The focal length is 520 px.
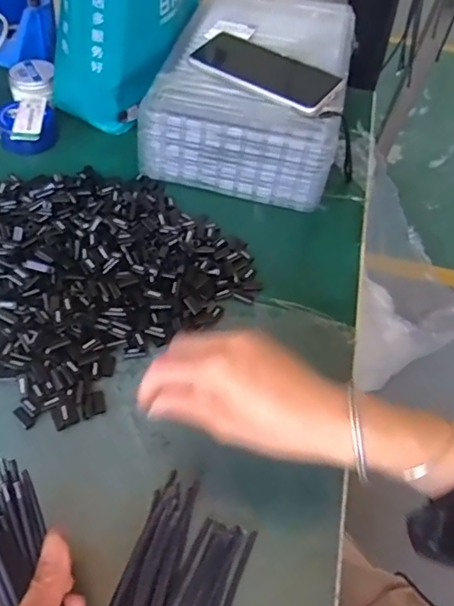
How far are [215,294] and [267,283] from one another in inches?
2.32

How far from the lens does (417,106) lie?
245.2cm

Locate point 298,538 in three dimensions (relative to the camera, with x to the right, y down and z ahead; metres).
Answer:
(0.057, 0.189, 0.412)

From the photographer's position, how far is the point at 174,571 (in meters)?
0.34

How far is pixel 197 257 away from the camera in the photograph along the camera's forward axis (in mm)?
519

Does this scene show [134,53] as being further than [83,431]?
Yes

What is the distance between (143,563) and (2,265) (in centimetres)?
29.6

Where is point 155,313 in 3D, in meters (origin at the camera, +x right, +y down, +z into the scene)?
(-0.067, 0.010, 0.475)

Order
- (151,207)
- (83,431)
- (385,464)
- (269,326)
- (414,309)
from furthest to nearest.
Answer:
(414,309) > (151,207) > (269,326) > (83,431) > (385,464)

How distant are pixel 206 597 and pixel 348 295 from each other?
1.013ft

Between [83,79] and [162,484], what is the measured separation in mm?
480

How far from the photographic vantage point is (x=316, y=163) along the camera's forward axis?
0.56 meters

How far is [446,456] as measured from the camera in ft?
1.10

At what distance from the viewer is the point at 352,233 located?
0.59 m

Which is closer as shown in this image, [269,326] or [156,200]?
[269,326]

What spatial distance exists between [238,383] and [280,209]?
0.33 m

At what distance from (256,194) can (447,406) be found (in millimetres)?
1336

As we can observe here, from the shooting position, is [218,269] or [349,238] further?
[349,238]

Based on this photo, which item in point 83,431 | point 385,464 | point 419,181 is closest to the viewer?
point 385,464

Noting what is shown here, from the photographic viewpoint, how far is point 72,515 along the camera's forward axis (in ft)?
1.17

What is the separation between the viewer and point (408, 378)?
66.57 inches

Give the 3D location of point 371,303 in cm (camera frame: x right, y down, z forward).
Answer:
(19.3, 0.1, 71.2)

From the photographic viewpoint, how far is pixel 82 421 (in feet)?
1.34
